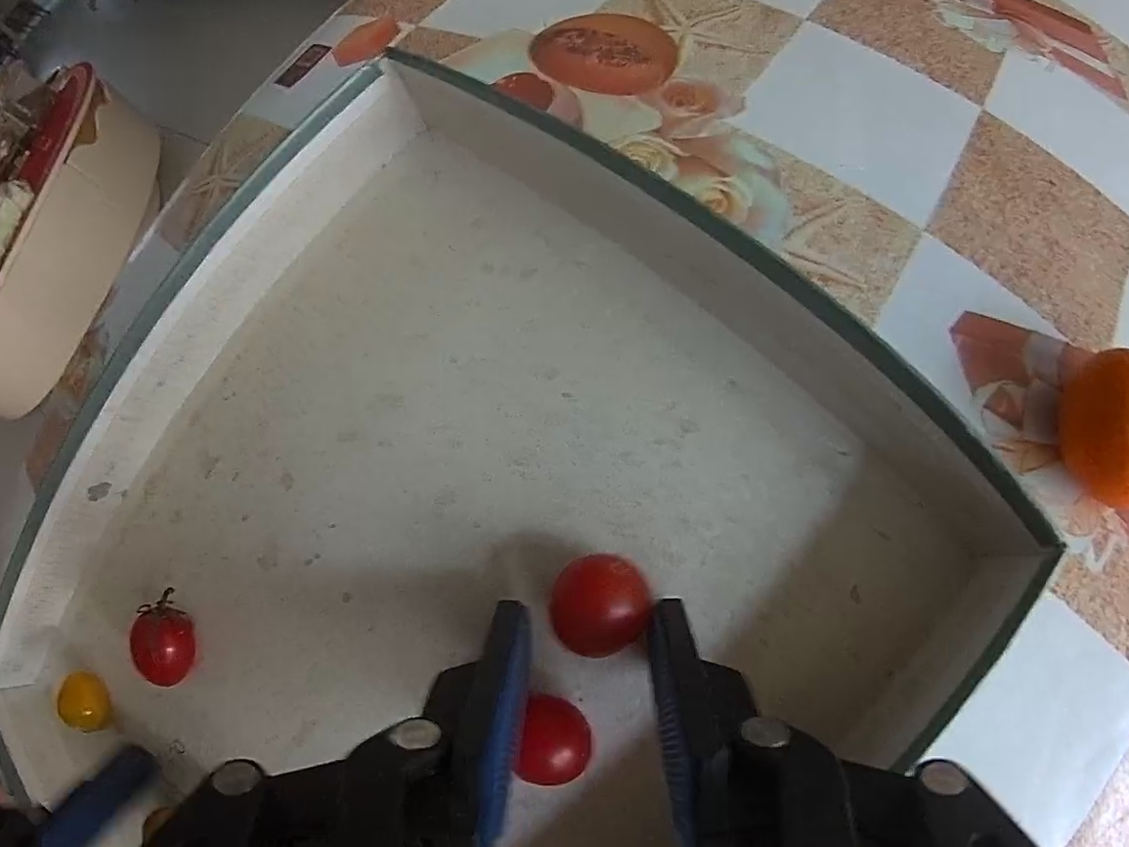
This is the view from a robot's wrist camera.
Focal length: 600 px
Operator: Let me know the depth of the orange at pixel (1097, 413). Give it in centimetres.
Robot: 9.7 cm.
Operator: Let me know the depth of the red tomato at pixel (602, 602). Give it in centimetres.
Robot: 11.4 cm.
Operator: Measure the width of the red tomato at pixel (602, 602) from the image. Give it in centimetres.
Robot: 2.0 cm.
